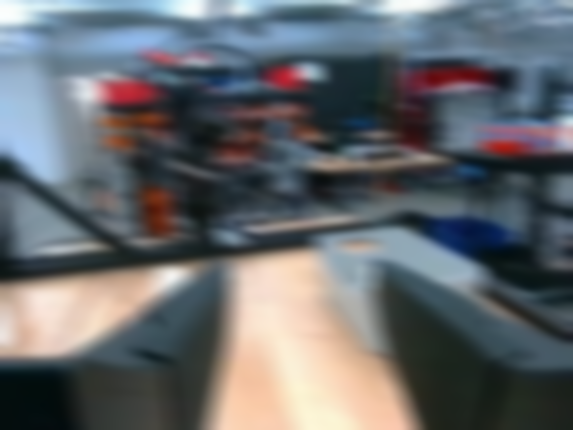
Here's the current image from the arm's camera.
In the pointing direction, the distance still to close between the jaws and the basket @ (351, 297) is three hundred eight millimetres.
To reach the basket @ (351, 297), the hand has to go right.
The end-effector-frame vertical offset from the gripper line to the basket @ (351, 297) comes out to two hundred eight millimetres down.
